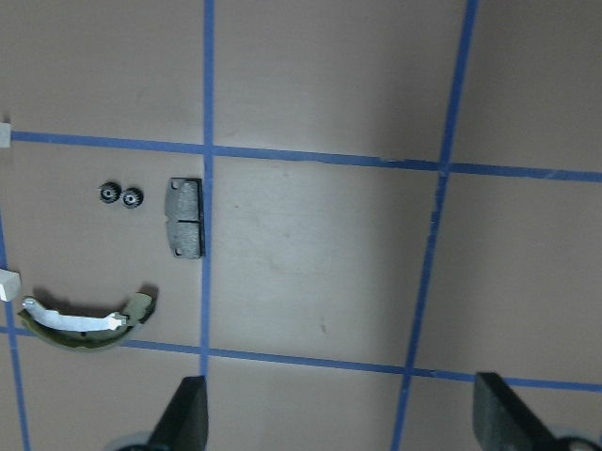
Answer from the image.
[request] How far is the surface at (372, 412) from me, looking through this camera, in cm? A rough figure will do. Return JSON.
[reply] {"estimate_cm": 53}
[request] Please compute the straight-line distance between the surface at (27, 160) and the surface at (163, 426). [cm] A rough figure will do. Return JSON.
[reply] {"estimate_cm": 45}
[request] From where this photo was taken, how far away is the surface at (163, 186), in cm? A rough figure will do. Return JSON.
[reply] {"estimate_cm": 46}
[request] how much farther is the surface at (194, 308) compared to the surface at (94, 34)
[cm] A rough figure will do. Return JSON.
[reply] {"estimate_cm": 8}
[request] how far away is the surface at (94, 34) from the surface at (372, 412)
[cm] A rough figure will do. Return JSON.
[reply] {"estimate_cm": 51}
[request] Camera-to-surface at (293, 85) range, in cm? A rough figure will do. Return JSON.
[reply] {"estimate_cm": 42}
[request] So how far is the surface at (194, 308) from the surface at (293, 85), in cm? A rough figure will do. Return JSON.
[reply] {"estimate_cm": 27}
